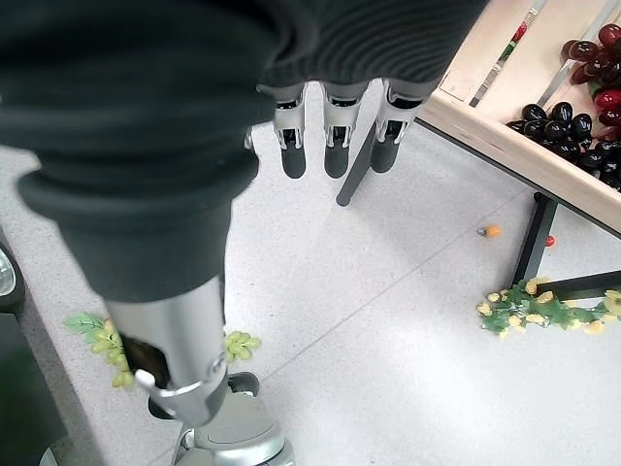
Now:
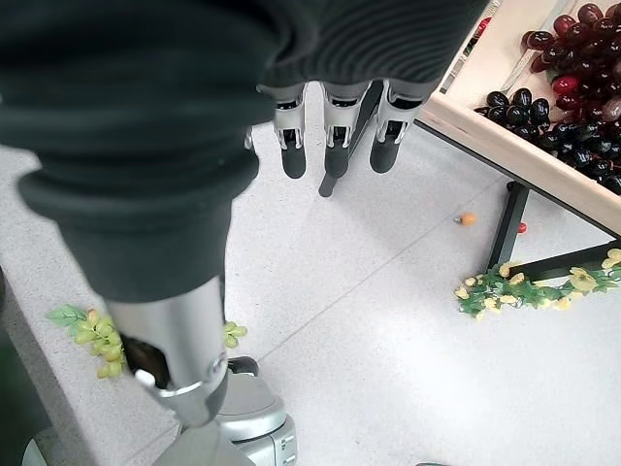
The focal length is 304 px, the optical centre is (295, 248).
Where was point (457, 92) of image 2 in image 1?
[490, 104]
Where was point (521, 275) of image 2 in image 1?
[550, 293]
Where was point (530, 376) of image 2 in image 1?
[555, 398]
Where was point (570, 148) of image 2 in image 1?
[613, 167]
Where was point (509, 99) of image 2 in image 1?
[547, 113]
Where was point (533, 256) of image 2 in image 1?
[562, 273]
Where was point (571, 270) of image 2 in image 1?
[606, 292]
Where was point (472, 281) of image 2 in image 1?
[495, 296]
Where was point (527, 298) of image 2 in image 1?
[555, 318]
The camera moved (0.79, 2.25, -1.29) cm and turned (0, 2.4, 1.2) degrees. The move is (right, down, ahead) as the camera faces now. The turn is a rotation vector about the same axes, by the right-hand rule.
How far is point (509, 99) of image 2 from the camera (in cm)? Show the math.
In image 1: (547, 113)
Lens distortion: small
Corrected for the turn = (547, 113) rotated by (0, -2.4, -1.2) degrees = (523, 112)
Disparity in x = 523 − 509 = 14 px
Pixels from centre = 523 − 295 = 228 px
Depth = (focal length × move right − pixels from centre × move ahead) ÷ disparity = (304 × 0.79 − 228 × (-1.29)) ÷ 14 = (240.16 − (-294.12)) ÷ 14 = 534.28 ÷ 14 = 38.2 cm
